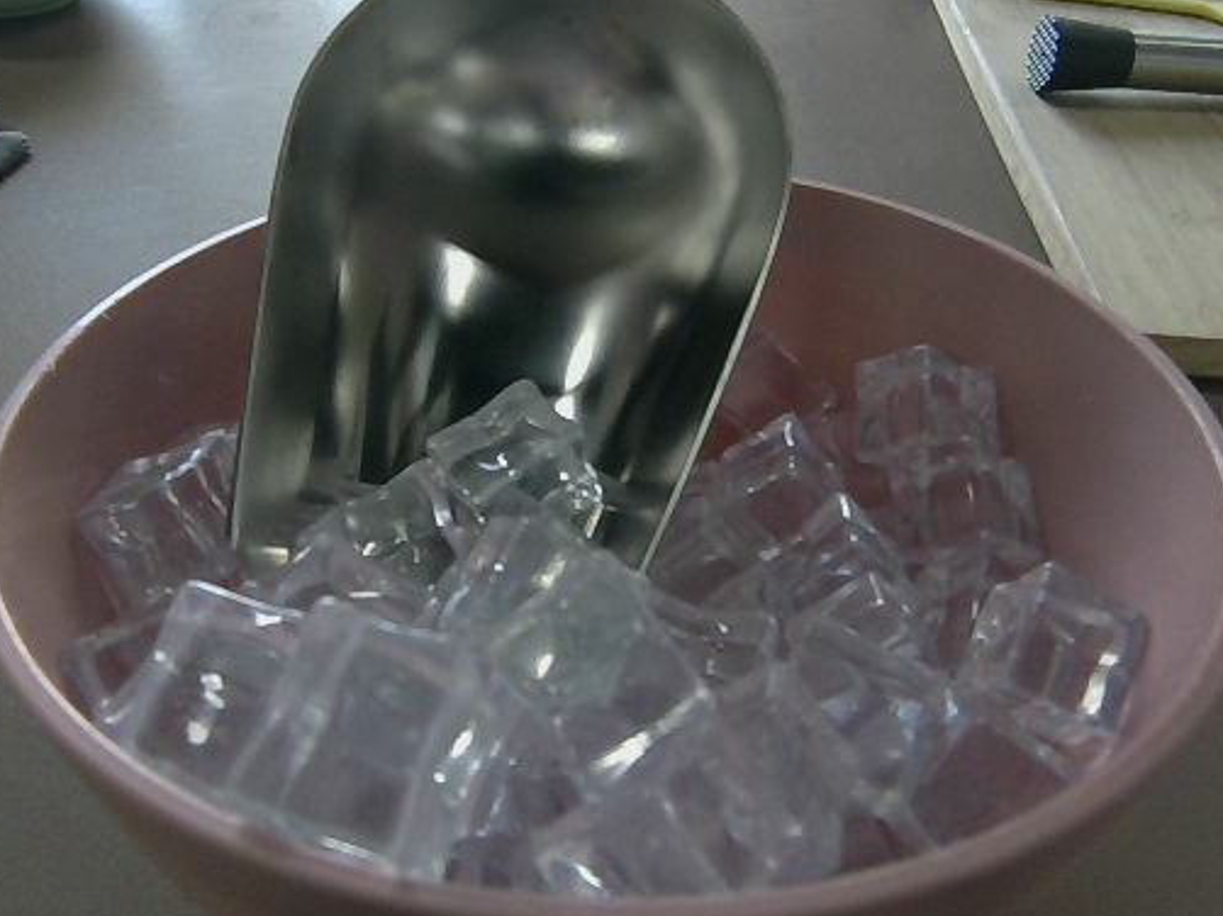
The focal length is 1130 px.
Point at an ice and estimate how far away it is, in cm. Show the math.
Location: (152, 527)
Edge pixels: (87, 551), (228, 504)
Apparent size = sqrt((228 - 87)^2 + (551 - 504)^2) = 149 px
True size: about 2.7 cm
Distance = focal length * true size / apparent size = 1130 * 2.7 / 149 = 20.5 cm
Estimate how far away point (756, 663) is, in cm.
19.3
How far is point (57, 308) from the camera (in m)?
0.376
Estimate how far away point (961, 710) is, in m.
0.182
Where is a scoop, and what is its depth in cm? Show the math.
Location: (529, 186)
Edge pixels: (285, 139), (782, 207)
Apparent size = sqrt((782 - 285)^2 + (207 - 139)^2) = 502 px
True size: about 10.0 cm
Distance = focal length * true size / apparent size = 1130 * 10.0 / 502 = 22.5 cm
